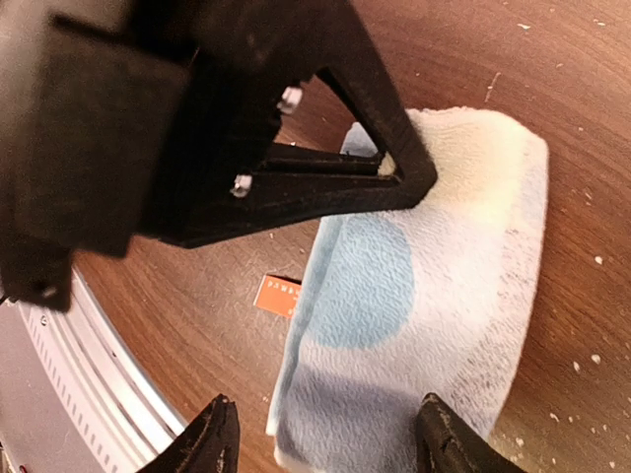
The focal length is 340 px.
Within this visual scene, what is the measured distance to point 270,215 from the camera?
3.15 inches

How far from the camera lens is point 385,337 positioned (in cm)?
11.7

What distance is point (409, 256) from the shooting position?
0.389ft

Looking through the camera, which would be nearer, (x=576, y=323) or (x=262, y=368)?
(x=576, y=323)

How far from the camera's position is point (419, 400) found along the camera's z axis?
0.349 ft

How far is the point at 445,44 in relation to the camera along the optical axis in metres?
0.14

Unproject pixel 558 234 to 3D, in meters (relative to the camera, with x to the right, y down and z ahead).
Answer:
(0.098, 0.000, 0.114)

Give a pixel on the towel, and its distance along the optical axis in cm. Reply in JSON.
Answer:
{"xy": [434, 287], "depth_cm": 11.4}

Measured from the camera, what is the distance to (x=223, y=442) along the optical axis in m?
0.08

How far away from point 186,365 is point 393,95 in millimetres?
175

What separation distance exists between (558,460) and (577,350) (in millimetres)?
54

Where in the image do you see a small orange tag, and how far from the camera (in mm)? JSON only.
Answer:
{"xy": [278, 294], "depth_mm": 155}

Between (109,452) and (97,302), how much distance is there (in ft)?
0.41

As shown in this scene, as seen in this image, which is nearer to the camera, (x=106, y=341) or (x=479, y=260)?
(x=479, y=260)

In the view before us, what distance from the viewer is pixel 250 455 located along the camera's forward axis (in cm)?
15.2

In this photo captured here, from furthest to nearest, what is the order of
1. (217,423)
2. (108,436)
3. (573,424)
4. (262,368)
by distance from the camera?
(108,436), (262,368), (573,424), (217,423)

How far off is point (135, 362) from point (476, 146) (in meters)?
0.23

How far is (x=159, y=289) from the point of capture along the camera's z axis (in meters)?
0.19

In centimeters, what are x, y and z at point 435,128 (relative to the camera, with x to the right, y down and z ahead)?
(4.2, -3.8, 11.2)
